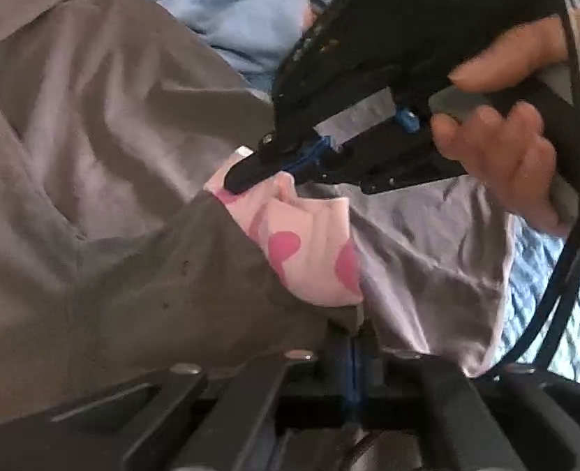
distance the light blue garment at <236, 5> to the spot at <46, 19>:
19 cm
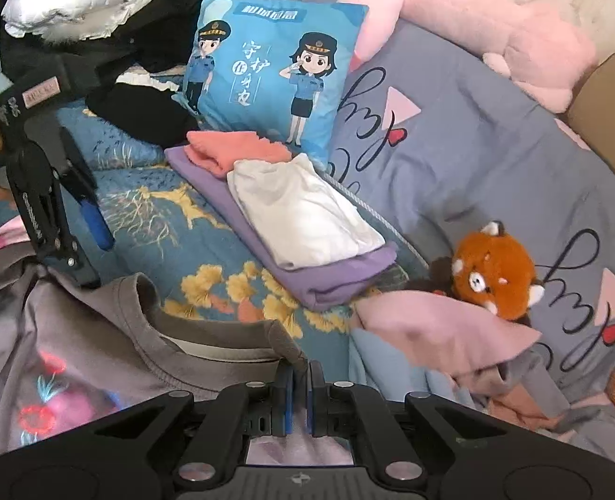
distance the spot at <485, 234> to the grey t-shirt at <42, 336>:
57 cm
